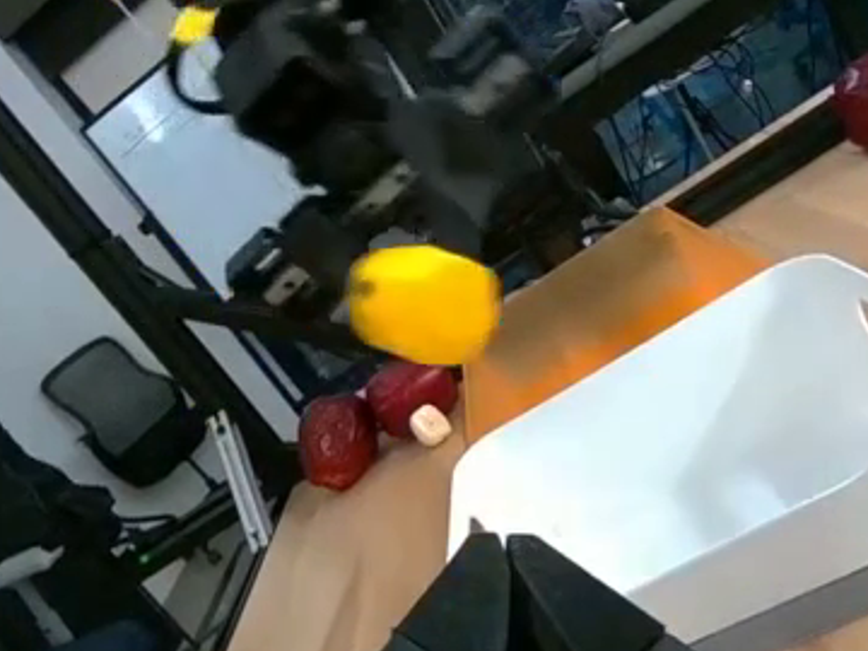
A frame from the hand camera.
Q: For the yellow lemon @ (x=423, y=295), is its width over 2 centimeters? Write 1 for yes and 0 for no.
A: 1
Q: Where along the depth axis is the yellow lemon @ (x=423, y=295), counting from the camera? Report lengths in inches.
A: roughly 12.1 inches
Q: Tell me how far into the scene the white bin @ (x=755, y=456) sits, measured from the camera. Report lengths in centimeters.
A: roughly 38.9 centimeters
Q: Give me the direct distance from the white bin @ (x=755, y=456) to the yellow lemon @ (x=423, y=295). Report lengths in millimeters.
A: roughly 193 millimeters
